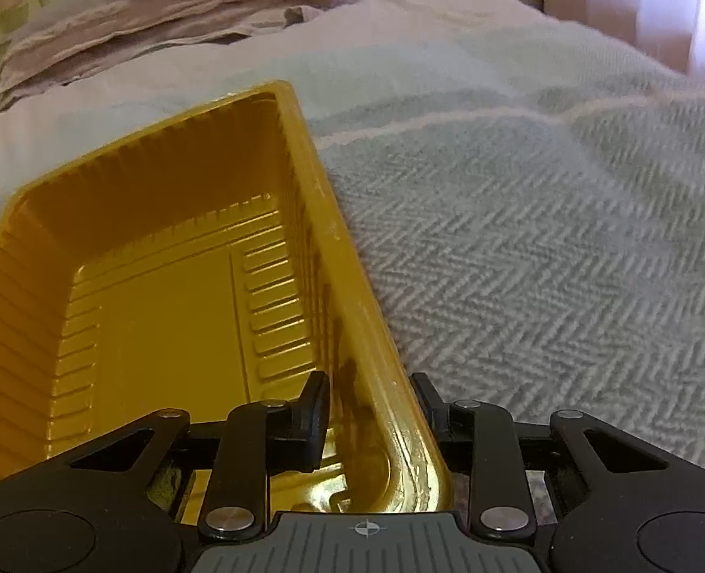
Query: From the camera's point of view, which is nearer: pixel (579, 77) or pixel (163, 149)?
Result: pixel (163, 149)
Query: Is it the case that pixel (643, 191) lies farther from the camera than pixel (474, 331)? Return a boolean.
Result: true
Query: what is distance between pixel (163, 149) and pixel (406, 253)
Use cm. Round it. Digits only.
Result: 14
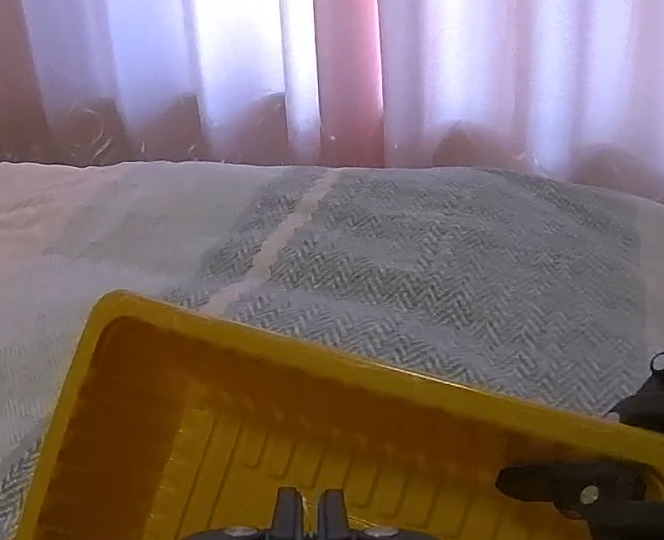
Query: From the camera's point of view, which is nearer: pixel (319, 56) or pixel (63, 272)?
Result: pixel (63, 272)
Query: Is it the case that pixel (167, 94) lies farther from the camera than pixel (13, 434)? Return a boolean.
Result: true
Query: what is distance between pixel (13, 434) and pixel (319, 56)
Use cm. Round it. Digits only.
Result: 93
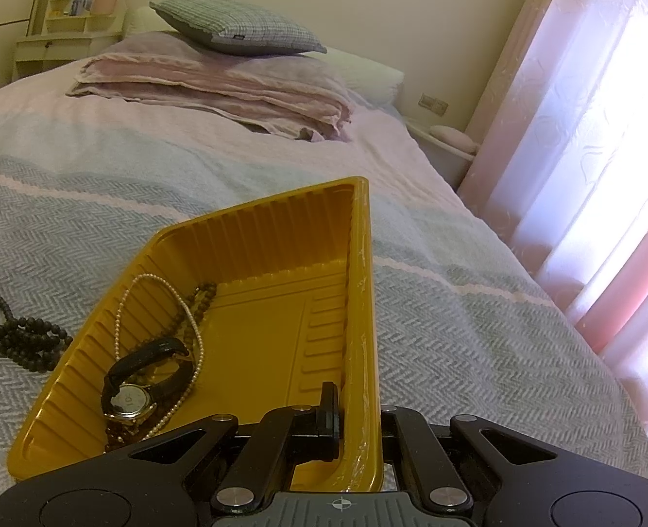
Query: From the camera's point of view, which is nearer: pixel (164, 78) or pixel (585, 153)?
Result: pixel (164, 78)
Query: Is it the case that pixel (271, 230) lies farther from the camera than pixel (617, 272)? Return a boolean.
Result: false
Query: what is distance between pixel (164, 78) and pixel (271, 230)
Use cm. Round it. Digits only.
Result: 70
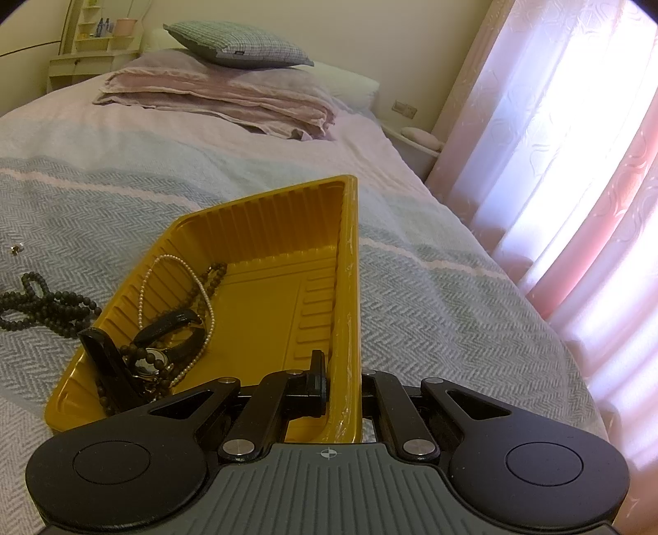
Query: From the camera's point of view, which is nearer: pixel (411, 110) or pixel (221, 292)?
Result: pixel (221, 292)
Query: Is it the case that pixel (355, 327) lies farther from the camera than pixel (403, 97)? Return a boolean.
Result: false
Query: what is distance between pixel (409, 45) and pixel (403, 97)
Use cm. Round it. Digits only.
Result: 38
